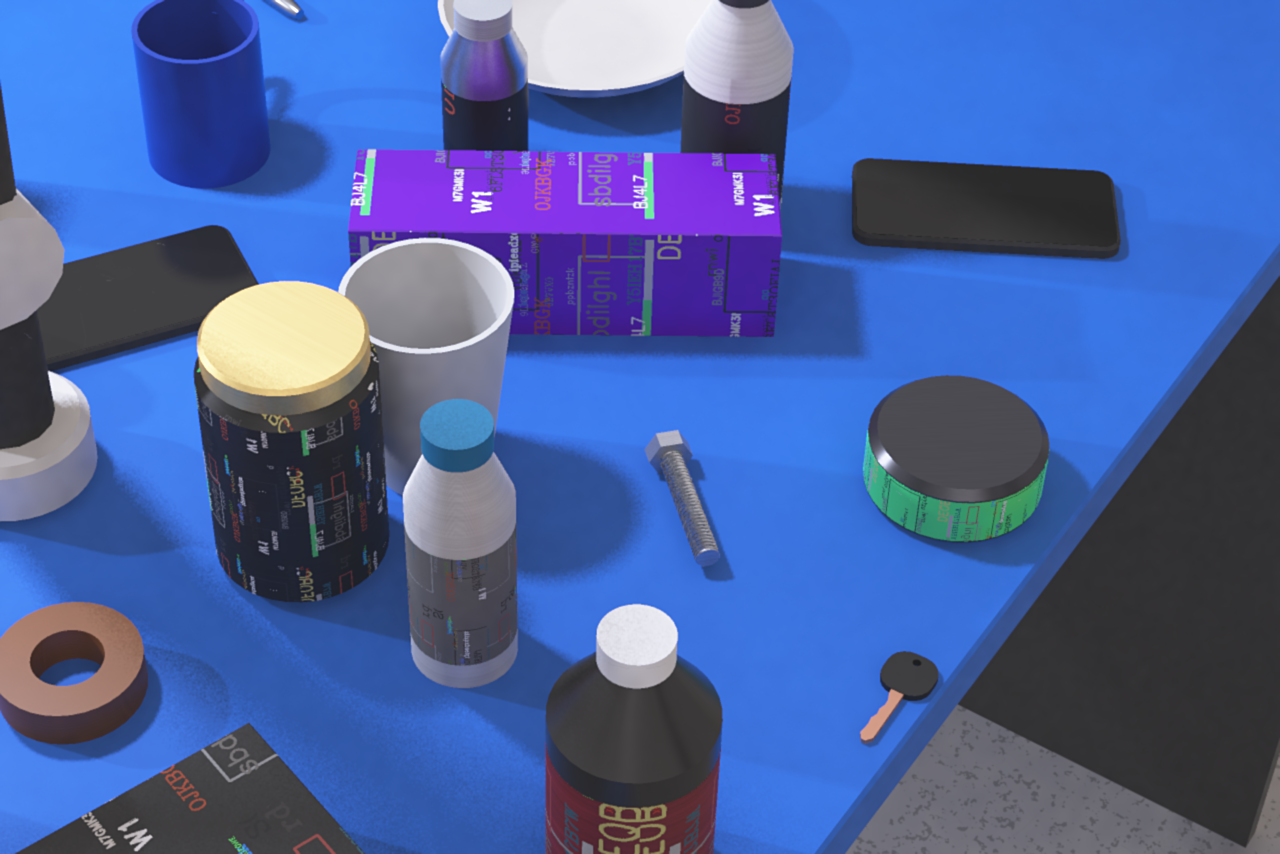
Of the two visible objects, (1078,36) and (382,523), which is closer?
(382,523)

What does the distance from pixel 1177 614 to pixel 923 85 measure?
2.485 feet

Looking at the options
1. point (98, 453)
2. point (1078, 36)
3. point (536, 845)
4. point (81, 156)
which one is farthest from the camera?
point (1078, 36)

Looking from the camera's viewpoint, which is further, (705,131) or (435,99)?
(435,99)

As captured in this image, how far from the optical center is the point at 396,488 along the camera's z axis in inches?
47.39

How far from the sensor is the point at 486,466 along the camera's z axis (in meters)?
1.05

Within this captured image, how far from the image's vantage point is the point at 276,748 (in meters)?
1.09

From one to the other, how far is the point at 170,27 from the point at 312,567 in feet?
1.23

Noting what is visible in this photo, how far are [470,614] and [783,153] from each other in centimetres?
35.5

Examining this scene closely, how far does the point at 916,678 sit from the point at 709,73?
334 millimetres

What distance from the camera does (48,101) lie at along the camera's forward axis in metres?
1.42

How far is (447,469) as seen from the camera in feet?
3.41

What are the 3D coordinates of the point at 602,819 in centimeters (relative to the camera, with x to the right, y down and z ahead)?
(-1.4, 14.9, 97.3)

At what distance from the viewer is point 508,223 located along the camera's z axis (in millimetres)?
1246

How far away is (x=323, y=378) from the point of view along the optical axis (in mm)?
1069

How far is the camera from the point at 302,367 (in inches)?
42.25

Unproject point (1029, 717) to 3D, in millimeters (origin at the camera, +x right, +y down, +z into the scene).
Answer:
(342, 255, 2246)
